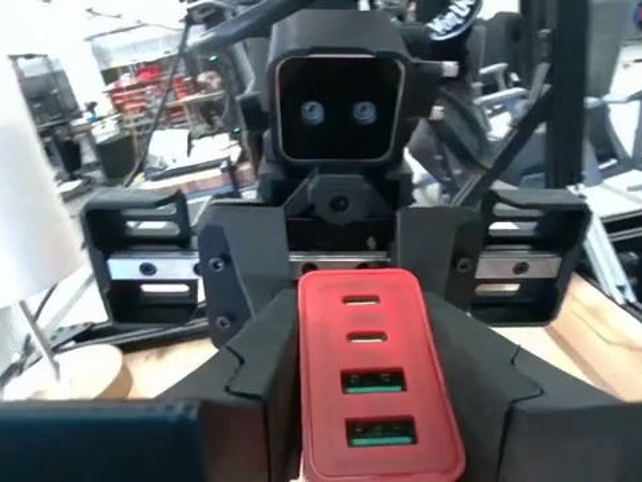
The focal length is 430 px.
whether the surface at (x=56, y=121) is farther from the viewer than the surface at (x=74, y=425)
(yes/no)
yes
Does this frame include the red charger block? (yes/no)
yes
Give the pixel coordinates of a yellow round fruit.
I can't spot any yellow round fruit.
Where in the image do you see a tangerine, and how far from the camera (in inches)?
I don't see the tangerine anywhere in the frame.
